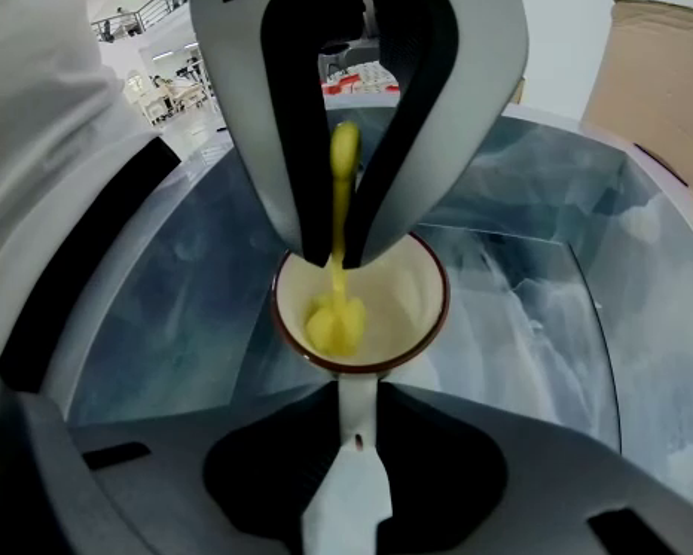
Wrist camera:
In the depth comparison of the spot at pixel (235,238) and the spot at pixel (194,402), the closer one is the spot at pixel (194,402).
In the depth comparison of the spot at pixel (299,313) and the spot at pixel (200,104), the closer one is the spot at pixel (299,313).
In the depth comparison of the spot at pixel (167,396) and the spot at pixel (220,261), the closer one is the spot at pixel (167,396).
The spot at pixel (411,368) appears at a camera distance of 6in.
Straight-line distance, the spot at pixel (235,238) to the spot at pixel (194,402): 5in.
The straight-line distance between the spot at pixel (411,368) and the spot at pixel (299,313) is 4in.
